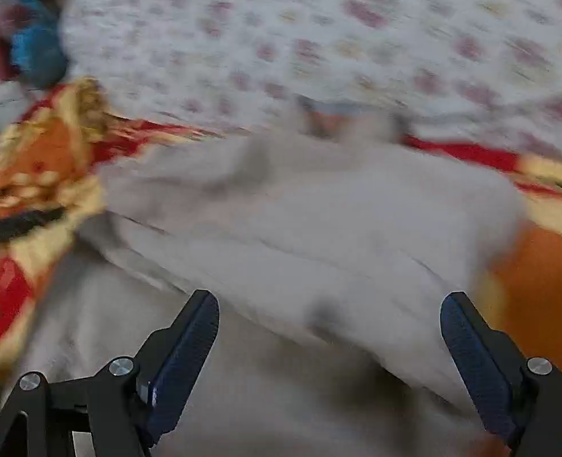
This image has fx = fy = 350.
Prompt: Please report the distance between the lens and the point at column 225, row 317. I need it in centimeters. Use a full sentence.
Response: From where the picture was taken, the point at column 225, row 317 is about 24.7 centimetres away.

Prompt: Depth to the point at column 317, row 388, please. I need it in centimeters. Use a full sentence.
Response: The distance from the camera to the point at column 317, row 388 is 18.4 centimetres.

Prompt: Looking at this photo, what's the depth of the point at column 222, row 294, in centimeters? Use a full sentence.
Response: From where the picture was taken, the point at column 222, row 294 is about 26.2 centimetres away.

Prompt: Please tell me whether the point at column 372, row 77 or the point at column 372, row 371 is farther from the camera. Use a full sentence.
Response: Between the point at column 372, row 371 and the point at column 372, row 77, the one that lies farther from the camera is the point at column 372, row 77.

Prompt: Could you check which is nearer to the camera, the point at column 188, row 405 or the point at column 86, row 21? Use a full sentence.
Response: For the point at column 188, row 405 versus the point at column 86, row 21, closer to the camera is the point at column 188, row 405.

